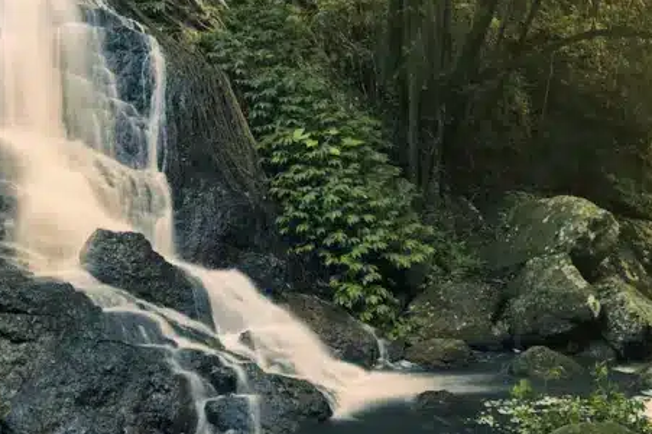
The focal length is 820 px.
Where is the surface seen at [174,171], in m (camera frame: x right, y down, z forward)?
(-2.09, -0.63, 11.42)

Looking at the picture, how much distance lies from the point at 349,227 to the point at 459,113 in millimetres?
3294

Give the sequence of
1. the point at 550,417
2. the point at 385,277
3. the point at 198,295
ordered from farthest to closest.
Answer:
the point at 385,277
the point at 198,295
the point at 550,417

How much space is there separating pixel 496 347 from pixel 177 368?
490 cm

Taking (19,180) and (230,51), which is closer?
(19,180)

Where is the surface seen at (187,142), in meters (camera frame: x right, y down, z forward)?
(-1.96, -1.06, 11.69)

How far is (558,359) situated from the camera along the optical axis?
393 inches

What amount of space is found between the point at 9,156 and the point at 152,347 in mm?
3817

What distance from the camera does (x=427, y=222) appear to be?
1305 centimetres

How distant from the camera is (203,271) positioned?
10.6 meters

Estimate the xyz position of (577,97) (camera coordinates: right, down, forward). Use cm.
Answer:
(507, -240, 1627)

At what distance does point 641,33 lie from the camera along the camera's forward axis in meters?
11.8

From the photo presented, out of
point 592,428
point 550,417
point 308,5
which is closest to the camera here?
point 592,428

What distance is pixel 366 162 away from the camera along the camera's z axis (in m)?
12.5

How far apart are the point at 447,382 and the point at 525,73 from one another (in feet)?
26.5

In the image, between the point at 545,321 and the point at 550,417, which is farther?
the point at 545,321

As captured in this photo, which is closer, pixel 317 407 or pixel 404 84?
pixel 317 407

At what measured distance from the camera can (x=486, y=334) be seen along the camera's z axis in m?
11.2

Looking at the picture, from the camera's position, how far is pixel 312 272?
11.5 metres

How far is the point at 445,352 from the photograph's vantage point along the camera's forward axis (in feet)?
34.7

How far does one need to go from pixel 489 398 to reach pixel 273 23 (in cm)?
742

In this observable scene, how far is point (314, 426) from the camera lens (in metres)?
8.13

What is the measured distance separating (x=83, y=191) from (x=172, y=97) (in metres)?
2.08
